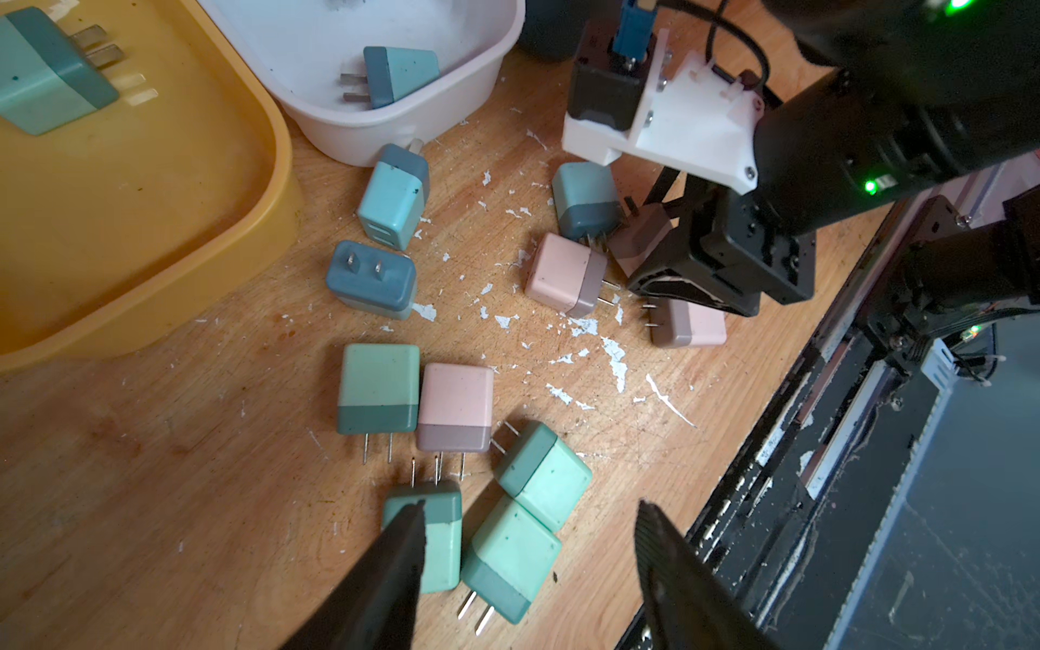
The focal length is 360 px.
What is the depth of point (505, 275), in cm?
25.5
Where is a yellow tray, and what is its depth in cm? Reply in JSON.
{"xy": [153, 199], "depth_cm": 20.8}
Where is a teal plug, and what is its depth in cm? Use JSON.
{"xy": [543, 475], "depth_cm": 20.9}
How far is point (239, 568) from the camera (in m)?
0.19
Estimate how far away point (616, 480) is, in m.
0.25
